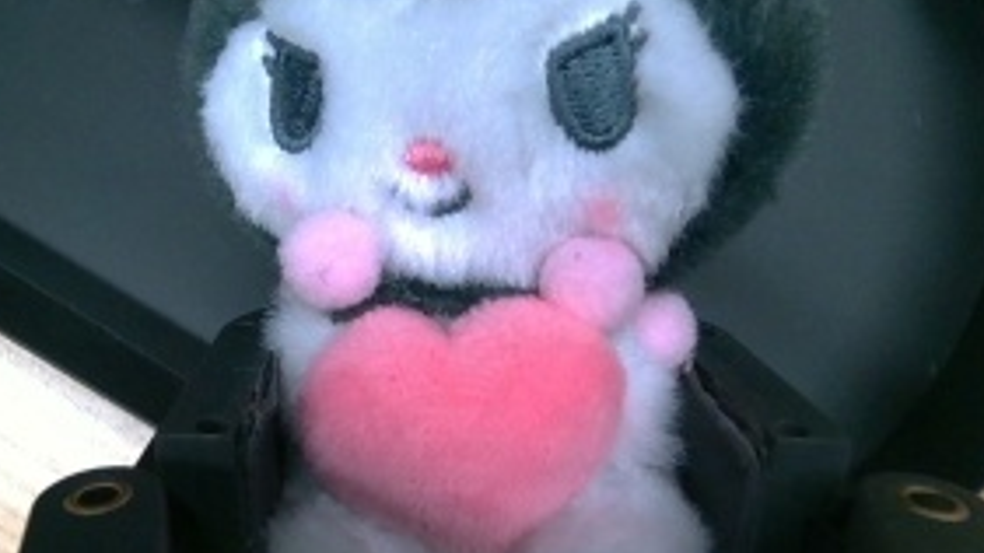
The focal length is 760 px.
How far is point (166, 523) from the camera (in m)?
0.066
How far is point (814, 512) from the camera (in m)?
0.072
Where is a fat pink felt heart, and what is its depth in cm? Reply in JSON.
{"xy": [460, 418], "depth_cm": 6.4}
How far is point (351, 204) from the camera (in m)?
0.067
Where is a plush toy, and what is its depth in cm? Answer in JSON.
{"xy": [506, 92], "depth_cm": 6.1}
